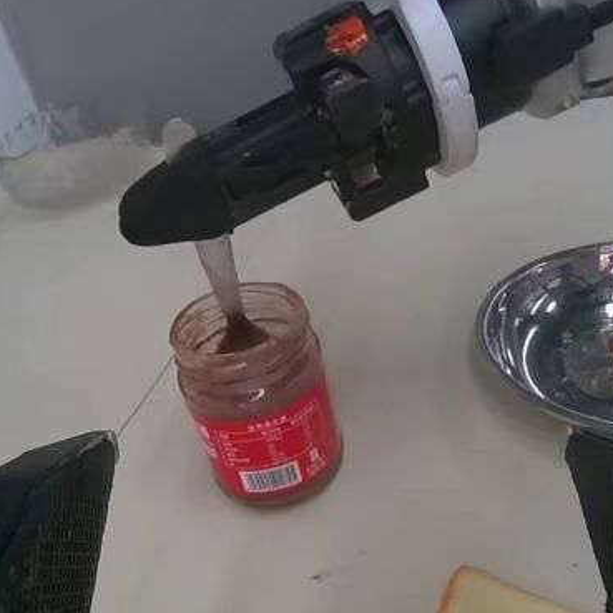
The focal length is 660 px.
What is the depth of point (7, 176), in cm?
59.6
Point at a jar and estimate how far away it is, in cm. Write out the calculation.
Location: (259, 401)
Edge pixels: (189, 410), (326, 379)
Apparent size = √((326 − 189)² + (410 − 379)²) = 140 px
Real size ≈ 5.2 cm
Depth = focal length × real size ÷ apparent size = 660 × 5.2 ÷ 140 = 24.5 cm
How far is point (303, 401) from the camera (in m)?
0.242
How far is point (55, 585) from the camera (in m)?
0.074
